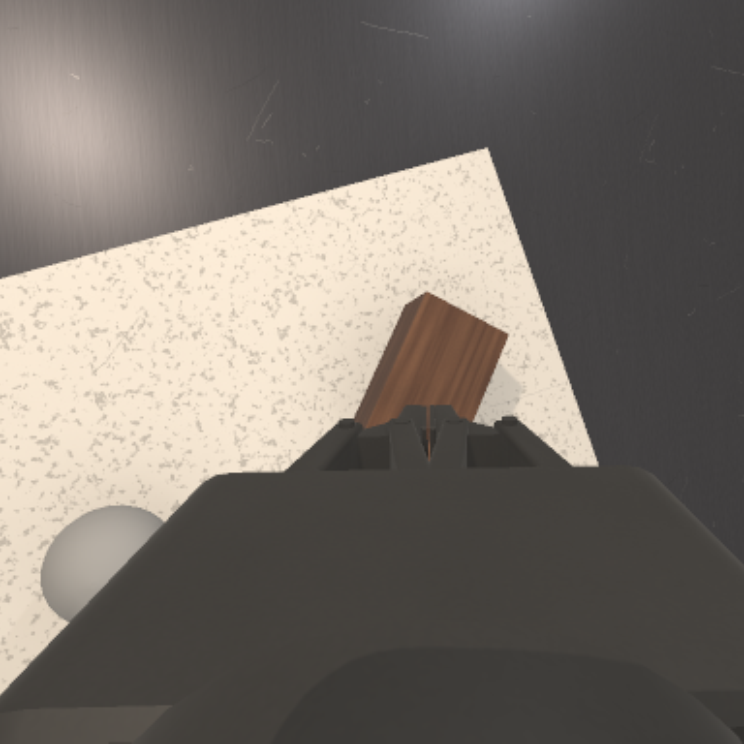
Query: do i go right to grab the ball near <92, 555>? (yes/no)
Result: No.
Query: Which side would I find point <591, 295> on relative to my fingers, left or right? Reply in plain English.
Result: Relative to the end effector, point <591, 295> falls on the right.
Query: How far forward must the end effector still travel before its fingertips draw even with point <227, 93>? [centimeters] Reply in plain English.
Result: The fingertips would draw even with point <227, 93> after a forward move of 8.0 centimeters.
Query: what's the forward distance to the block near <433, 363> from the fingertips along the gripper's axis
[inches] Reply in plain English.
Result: The forward offset of the block near <433, 363> from the gripper's fingertips along the gripper's axis is 1.4 inches.
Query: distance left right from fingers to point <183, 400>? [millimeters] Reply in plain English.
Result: The left-right offset of point <183, 400> with respect to the end effector is 97 millimeters left.
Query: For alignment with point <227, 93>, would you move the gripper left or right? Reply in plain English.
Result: Relative to the end effector, point <227, 93> falls on the left.
